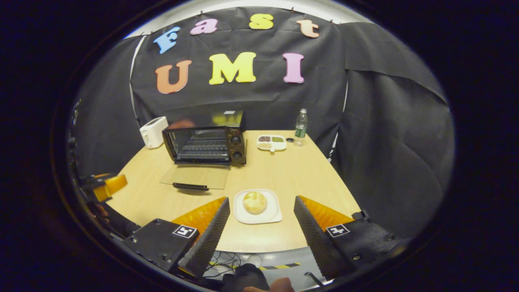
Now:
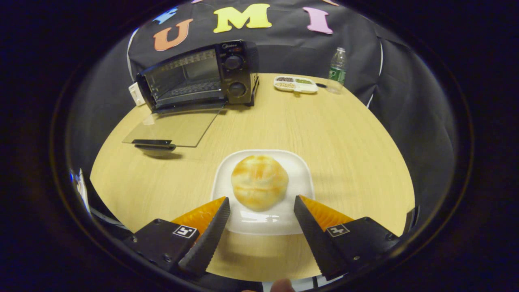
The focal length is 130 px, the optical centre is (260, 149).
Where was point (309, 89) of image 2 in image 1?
[280, 147]
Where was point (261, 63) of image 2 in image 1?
[247, 119]
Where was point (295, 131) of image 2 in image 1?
[270, 179]
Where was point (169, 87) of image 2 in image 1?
[184, 142]
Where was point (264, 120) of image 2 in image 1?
[253, 173]
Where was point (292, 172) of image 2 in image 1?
[269, 199]
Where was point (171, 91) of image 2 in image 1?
[186, 146]
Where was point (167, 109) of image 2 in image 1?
[187, 162]
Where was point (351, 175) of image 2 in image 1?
hidden
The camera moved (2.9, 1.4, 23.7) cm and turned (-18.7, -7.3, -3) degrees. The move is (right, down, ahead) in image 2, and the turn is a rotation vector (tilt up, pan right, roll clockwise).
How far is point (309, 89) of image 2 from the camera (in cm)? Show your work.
In image 1: (280, 147)
Lens distortion: too large to triangulate
Depth ≈ 35.8 cm
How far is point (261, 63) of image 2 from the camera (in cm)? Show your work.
In image 1: (247, 119)
Lens distortion: too large to triangulate
Depth ≈ 59.6 cm
